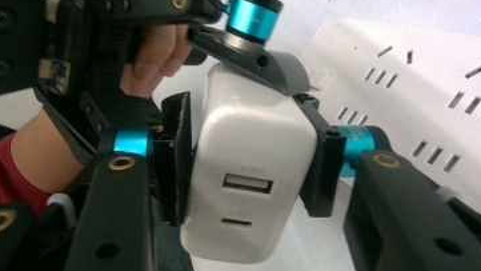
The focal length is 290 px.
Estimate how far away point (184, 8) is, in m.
0.096
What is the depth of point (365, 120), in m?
0.148
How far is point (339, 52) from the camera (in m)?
0.176
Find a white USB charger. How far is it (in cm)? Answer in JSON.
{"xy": [252, 136], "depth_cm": 8.1}
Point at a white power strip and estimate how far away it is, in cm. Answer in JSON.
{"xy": [413, 98], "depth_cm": 13.5}
